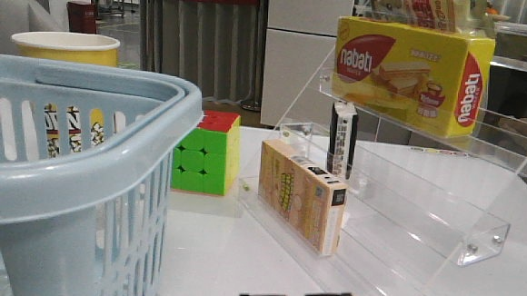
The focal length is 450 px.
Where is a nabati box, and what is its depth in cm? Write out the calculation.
Position in the image: (409, 68)
Endpoints: (403, 121), (417, 28)
Apparent span = sqrt((417 - 403)^2 + (121 - 28)^2) = 94 px
Real span: about 9.1 cm
Distance from the camera = focal length * real span / apparent span = 450 * 9.1 / 94 = 43.6 cm
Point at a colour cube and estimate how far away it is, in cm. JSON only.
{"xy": [207, 150], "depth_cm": 57.1}
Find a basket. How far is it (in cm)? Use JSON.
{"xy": [92, 182], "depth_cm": 19.0}
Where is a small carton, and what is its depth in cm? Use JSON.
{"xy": [300, 192], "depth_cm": 49.6}
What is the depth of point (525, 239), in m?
0.558
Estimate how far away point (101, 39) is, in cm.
57.6
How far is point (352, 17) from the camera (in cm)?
52.1
